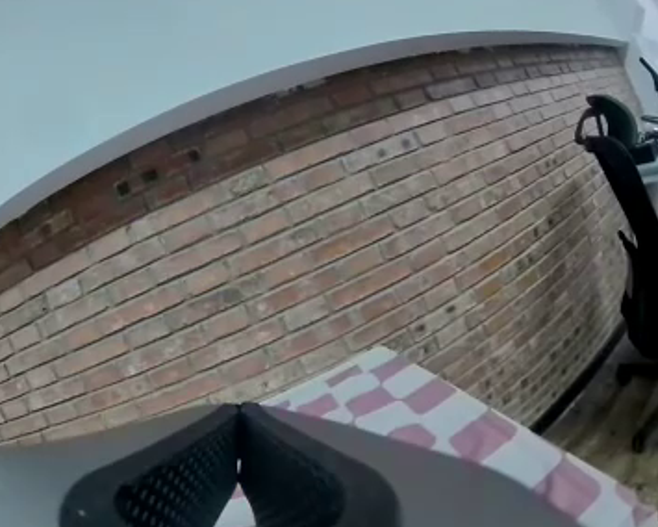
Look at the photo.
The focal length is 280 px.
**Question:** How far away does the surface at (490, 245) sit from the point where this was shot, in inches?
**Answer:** 32.9 inches

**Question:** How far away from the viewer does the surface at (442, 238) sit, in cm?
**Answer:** 78.2 centimetres

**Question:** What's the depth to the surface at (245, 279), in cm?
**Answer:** 62.5 centimetres

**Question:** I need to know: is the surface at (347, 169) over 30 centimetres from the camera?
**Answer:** Yep

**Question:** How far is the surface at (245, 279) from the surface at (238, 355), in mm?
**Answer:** 184 millimetres

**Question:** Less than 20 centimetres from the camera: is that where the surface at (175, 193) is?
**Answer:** Nope

